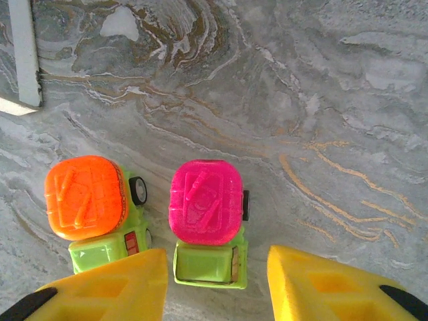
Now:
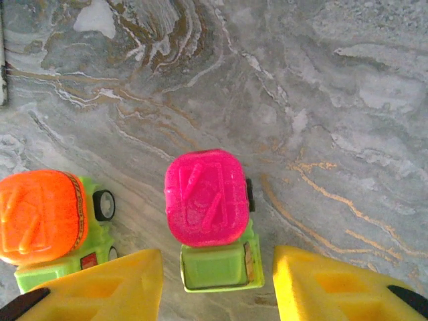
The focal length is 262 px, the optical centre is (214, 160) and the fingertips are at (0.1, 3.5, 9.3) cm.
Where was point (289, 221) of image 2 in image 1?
[308, 195]
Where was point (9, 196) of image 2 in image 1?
[63, 178]
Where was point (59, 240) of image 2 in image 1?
[108, 216]
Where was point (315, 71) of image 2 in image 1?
[324, 59]
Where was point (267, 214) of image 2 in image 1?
[288, 190]
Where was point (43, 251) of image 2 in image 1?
[94, 226]
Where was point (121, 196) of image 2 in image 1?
[152, 183]
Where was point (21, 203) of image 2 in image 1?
[74, 184]
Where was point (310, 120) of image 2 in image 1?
[322, 103]
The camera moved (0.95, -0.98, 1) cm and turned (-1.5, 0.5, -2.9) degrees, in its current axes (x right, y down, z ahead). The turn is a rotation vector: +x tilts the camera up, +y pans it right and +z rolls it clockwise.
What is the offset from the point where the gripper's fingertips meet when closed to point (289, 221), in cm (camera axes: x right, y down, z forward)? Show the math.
In image 1: (308, 195)
Lens distortion: small
Without the rotation = (308, 195) rotated by (1.5, -0.5, 2.9) degrees = (303, 193)
Parallax in y = 193 − 221 = -28 px
Pixels from centre = 193 − 160 = 33 px
Depth = (focal length × move down − pixels from centre × move ahead) / parallax = (262 × (-0.98) − 33 × 1) / (-28) = (-256.76 − 33) / (-28) = -289.76 / (-28) = 10.3 cm
Right of the camera = (x − centre x) × depth / focal length = (289 − 214) × 10.3 / 262 = 2.9 cm
Down from the camera = (y − centre y) × depth / focal length = (221 − 160) × 10.3 / 262 = 2.4 cm
Offset = (right, down, depth) − fingertips = (2.9, 2.4, 10.3) − (0.1, 3.5, 9.3) = (2.8, -1.1, 1.0) cm
Between the fingers? maybe
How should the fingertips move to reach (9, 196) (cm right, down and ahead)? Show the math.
In image 1: (63, 178)
Lens distortion: small
Without the rotation = (63, 178) rotated by (1.5, -0.5, 2.9) degrees = (60, 163)
Parallax in x = 60 − 9 = 51 px
Pixels from centre = 60 − 214 = -154 px
Depth = (focal length × move right − pixels from centre × move ahead) / parallax = (262 × 0.95 − (-154) × 1) / 51 = (248.9 − (-154)) / 51 = 402.9 / 51 = 7.9 cm
Right of the camera = (x − centre x) × depth / focal length = (9 − 214) × 7.9 / 262 = -6.2 cm
Down from the camera = (y − centre y) × depth / focal length = (196 − 160) × 7.9 / 262 = 1.1 cm
Offset = (right, down, depth) − fingertips = (-6.2, 1.1, 7.9) − (0.1, 3.5, 9.3) = (-6.3, -2.4, -1.4) cm
Between the fingers? no
